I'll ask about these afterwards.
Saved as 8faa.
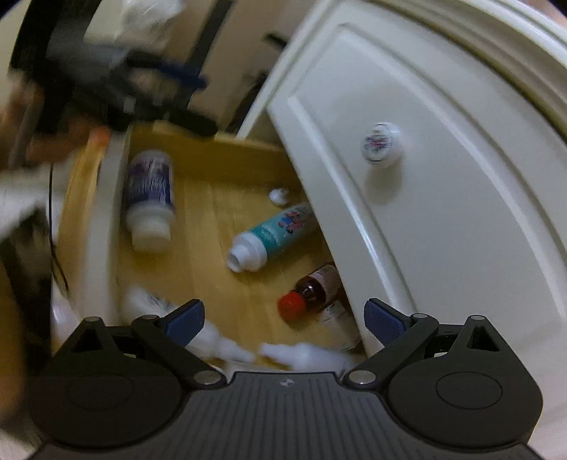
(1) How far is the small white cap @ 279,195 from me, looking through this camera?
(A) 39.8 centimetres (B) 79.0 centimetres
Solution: A
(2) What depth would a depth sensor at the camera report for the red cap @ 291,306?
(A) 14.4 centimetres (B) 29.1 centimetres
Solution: B
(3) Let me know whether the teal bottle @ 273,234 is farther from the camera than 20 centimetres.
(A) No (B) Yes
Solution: B
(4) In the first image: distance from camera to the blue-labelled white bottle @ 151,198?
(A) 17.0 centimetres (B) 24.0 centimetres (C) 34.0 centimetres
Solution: B
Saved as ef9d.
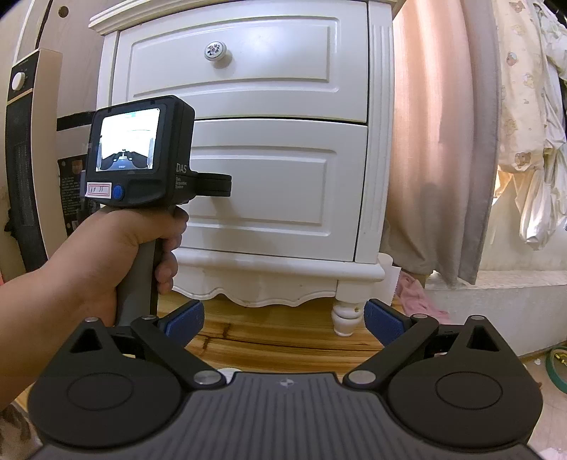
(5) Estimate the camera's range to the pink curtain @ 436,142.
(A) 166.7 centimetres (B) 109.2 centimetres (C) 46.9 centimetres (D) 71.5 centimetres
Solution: D
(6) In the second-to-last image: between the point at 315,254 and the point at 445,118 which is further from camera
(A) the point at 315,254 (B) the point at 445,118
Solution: A
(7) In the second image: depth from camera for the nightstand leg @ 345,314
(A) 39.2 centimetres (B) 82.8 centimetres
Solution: A
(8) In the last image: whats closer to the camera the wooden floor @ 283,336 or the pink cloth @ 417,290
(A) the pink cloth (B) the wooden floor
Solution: B
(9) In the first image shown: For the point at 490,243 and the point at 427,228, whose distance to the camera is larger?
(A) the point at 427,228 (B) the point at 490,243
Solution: A
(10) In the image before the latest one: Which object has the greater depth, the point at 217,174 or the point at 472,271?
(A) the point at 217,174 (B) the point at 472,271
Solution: A
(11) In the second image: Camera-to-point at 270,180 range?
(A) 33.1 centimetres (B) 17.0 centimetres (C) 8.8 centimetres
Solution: A
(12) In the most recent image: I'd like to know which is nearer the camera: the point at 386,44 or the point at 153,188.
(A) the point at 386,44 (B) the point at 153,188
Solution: B
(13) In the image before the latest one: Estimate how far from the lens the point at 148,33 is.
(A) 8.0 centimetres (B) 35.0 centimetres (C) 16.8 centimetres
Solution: B
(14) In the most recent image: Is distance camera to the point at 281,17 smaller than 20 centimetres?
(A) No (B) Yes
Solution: A
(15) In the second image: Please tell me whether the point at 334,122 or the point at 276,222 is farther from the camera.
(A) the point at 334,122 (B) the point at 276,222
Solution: B
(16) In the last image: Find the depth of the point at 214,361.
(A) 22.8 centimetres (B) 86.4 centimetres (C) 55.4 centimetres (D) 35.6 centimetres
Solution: D
